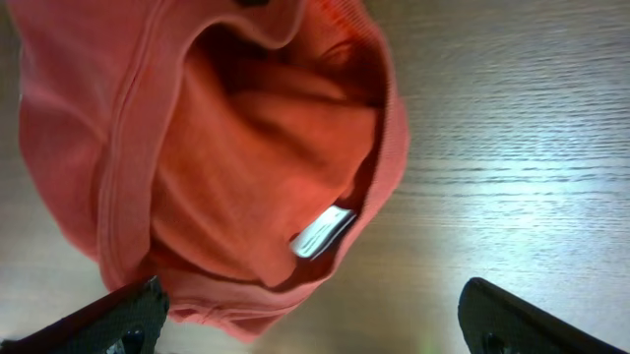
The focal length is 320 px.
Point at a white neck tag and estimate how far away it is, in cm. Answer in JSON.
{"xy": [313, 240], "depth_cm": 15.9}
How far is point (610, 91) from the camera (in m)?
0.154
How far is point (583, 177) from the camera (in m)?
0.183
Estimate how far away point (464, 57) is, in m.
0.156
